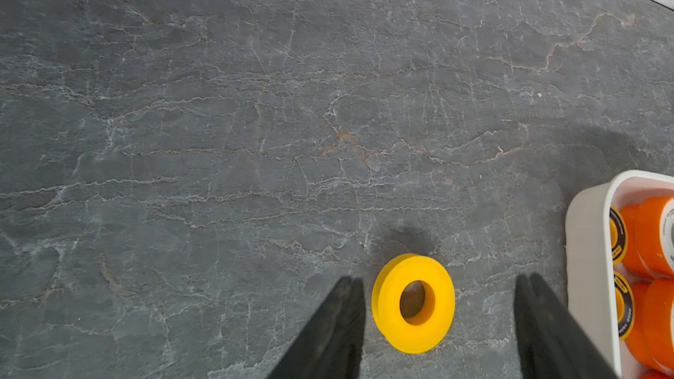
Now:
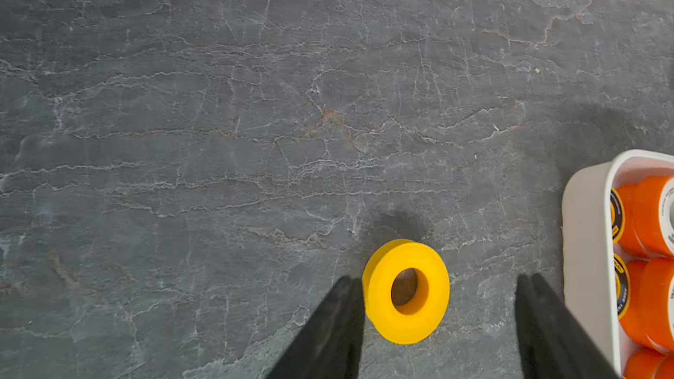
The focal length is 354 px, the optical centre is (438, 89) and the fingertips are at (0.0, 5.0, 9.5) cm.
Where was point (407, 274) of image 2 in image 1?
[415, 287]
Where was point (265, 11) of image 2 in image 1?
[289, 42]
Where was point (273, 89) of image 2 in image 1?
[294, 113]
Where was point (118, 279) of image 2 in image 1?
[154, 283]
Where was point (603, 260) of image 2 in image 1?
[604, 277]
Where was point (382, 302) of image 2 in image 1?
[391, 312]
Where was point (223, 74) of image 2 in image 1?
[250, 98]
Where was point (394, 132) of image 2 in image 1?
[403, 152]
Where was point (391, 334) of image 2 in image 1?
[399, 344]
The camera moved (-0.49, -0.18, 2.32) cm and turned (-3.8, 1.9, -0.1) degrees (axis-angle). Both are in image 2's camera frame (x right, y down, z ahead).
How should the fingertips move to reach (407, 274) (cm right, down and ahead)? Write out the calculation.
Match in image 1: (415, 287)
Lens distortion: small, but non-square pixels can throw off triangulation
Depth by eye ≈ 26.2 cm
Right of the camera ≈ -2.3 cm
Down from the camera ≈ 12.8 cm
Offset = (right, down, depth) - fingertips = (-2.3, 12.8, 26.2) - (0.0, 5.0, 9.5) = (-2.3, 7.8, 16.7) cm
Between the fingers? no
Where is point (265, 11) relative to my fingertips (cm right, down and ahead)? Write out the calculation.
Match in image 1: (289, 42)
Lens distortion: small
Corrected for the turn = (289, 42) rotated by (3.8, -1.9, 0.1) degrees = (273, 17)
Disparity in x = 273 - 265 = 8 px, too small to triangulate
Depth by eye ≈ 26.9 cm
Right of the camera ≈ -13.1 cm
Down from the camera ≈ -5.5 cm
Offset = (right, down, depth) - fingertips = (-13.1, -5.5, 26.9) - (0.0, 5.0, 9.5) = (-13.1, -10.5, 17.4) cm
Between the fingers? no
